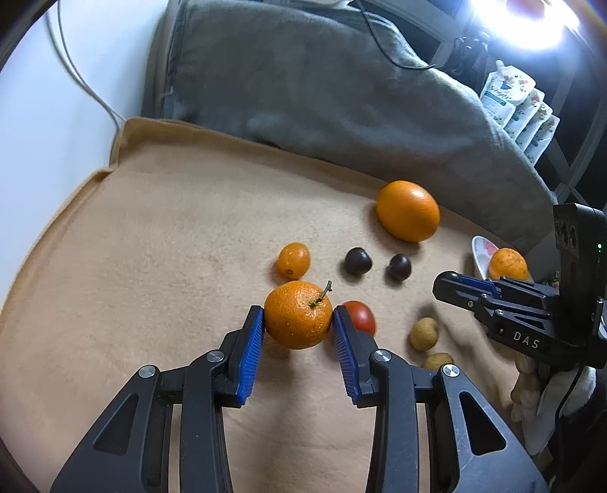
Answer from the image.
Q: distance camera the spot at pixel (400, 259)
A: About 0.201 m
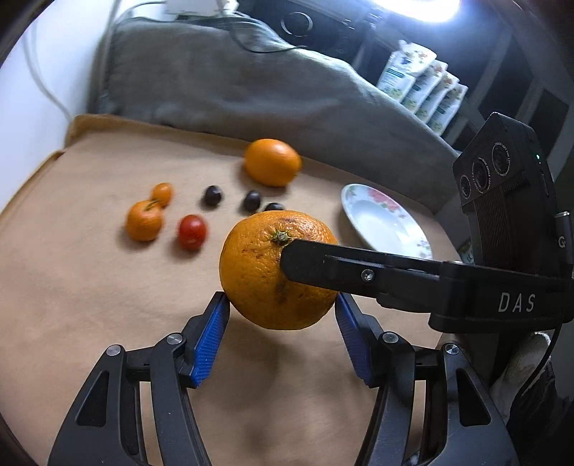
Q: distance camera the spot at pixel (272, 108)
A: About 0.287 m
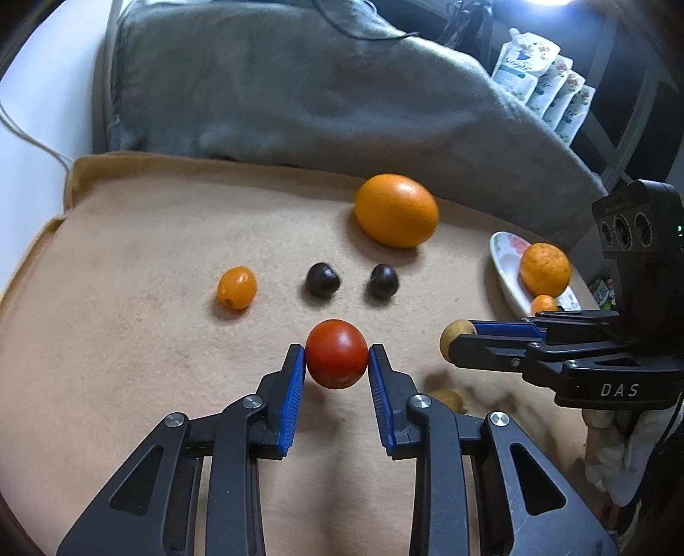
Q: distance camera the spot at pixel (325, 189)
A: About 0.262 m
